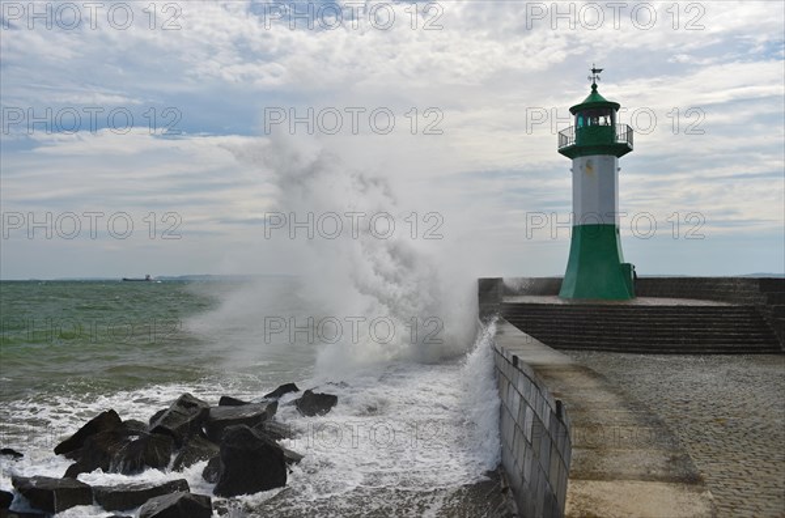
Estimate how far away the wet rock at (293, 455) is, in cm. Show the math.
Opposite edges: (281, 448), (303, 458)
Physical size ≈ 31.0 cm
Size in pixels = √((303 - 281)² + (458 - 448)²) = 24 px
Focal length ≈ 640 px
Depth = focal length · physical size / size in pixels = 640 · 31.0 / 24 = 826.7 cm
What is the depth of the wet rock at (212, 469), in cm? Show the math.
Opposite edges: (217, 455), (208, 483)
Physical size ≈ 35.2 cm
Size in pixels = √((217 - 208)² + (483 - 455)²) = 29 px
Depth = focal length · physical size / size in pixels = 640 · 35.2 / 29 = 776.8 cm
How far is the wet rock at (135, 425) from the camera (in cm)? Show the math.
Opposite edges: (122, 423), (148, 428)
Physical size ≈ 39.3 cm
Size in pixels = √((148 - 122)² + (428 - 423)²) = 26 px
Depth = focal length · physical size / size in pixels = 640 · 39.3 / 26 = 967.4 cm
